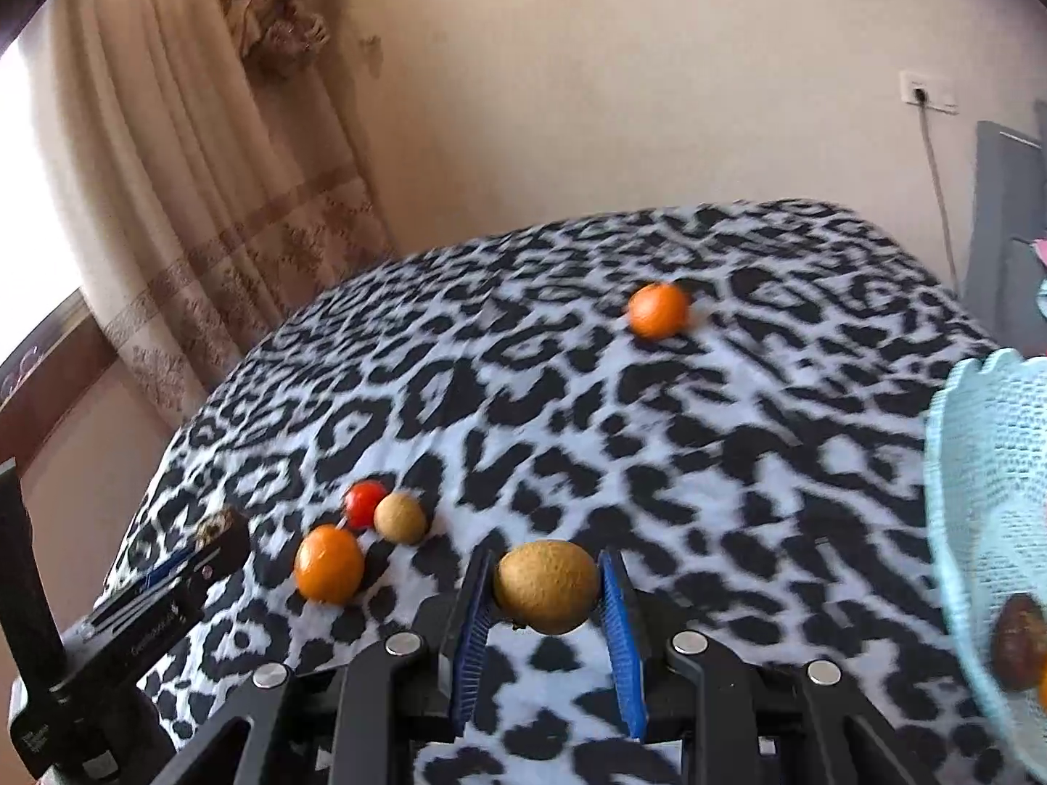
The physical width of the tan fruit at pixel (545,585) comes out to three centimetres.
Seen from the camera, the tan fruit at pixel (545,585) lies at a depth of eleven centimetres.
